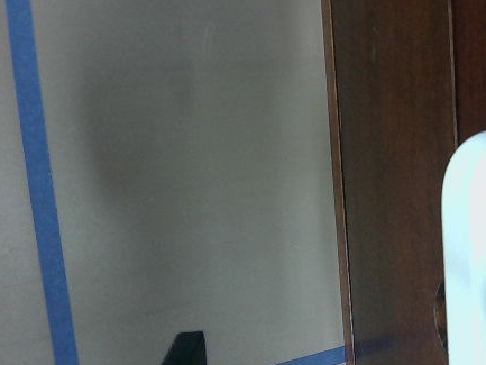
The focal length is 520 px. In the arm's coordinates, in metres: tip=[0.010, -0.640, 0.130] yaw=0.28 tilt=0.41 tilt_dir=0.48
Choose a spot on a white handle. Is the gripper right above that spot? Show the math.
White handle: at (476, 167)
Going straight down, the gripper lands at: (251, 254)
Gap right in the picture ≈ 0.017 m
Gap up in the picture ≈ 0.055 m
Picture right, in the arm's axes = (cos(yaw), sin(yaw)) = (cos(0.28), sin(0.28)) = (0.961, 0.276)
Picture up, in the arm's axes = (-sin(yaw), cos(yaw)) = (-0.276, 0.961)
Move = gap right * picture right + gap up * picture up = 0.017 * (0.961, 0.276) + 0.055 * (-0.276, 0.961) = (0.001, 0.058) m
New position = tip + move = (0.010, -0.640) + (0.001, 0.058) = (0.011, -0.582) m
Distance to move = sqrt(0.001^2 + 0.058^2) = 0.058 m
Lined up (within 0.02 m)? 0.058 >= 0.02, so no
